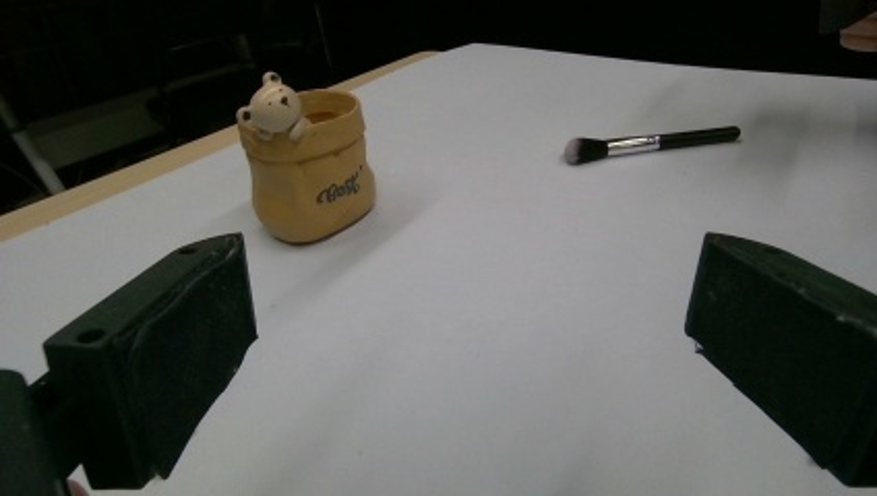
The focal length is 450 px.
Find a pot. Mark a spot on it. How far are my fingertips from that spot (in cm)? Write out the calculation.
Where the fingertips would meet: pixel (478, 256), depth ≈ 11.2 cm
Pot: pixel (313, 170), depth ≈ 27.2 cm
Forward = object depth − fingertip depth = 27.2 − 11.2 = 16.0 cm
Right of the fingertips ≈ -8.6 cm
Down from the fingertips ≈ -4.9 cm
Straight-line distance = √(forward² + right² + down²) = √(16.0² + (-8.6)² + (-4.9)²) = 18.8 cm
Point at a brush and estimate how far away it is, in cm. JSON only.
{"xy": [650, 141], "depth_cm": 36.9}
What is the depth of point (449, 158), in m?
0.390
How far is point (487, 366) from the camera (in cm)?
21.1
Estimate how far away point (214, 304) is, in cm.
7.7
